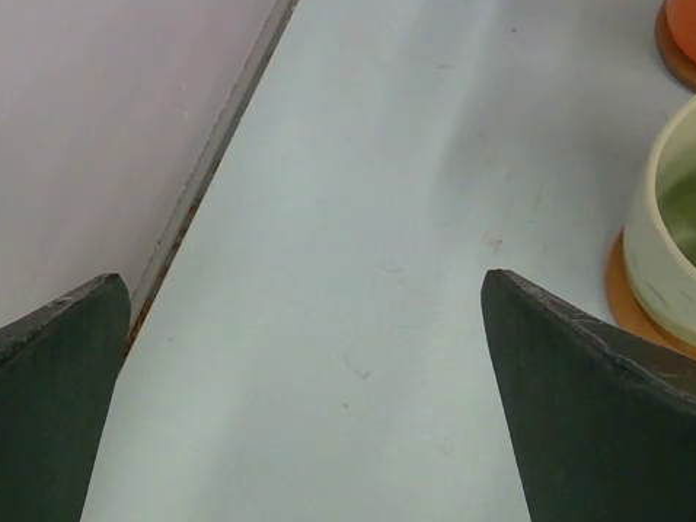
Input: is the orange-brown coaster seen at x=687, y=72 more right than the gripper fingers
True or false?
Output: True.
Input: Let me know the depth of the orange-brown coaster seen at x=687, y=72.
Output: Approx. 30.5 centimetres.
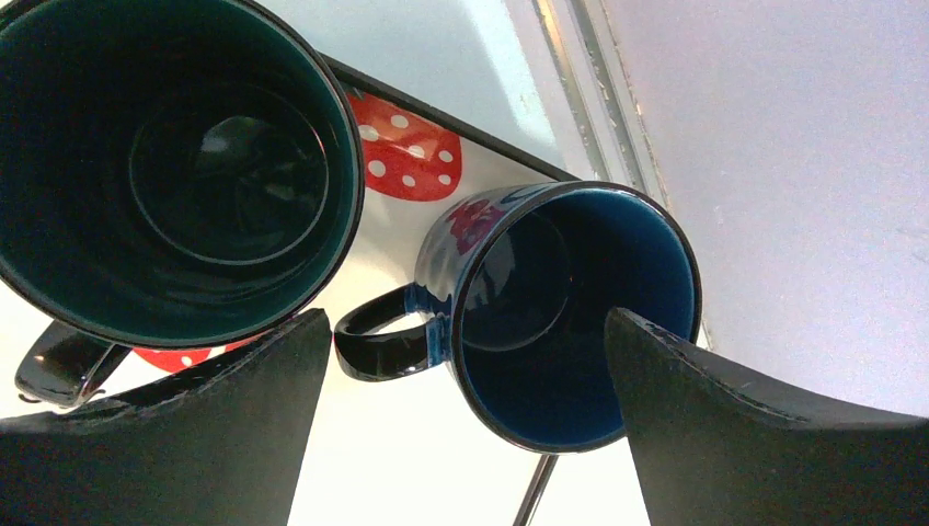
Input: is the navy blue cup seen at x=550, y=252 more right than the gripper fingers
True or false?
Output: True.
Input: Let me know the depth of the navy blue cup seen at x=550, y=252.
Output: Approx. 23.3 centimetres.
